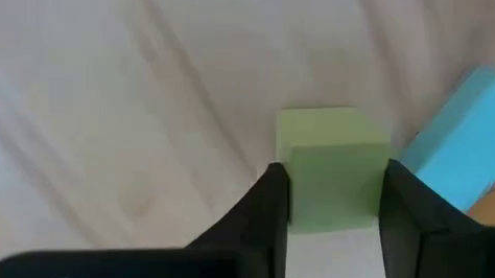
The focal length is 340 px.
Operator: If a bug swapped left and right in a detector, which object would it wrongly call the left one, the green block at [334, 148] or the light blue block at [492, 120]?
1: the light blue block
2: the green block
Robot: 1: the light blue block
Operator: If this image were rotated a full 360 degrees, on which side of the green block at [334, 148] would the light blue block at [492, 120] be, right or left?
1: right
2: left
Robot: 1: right
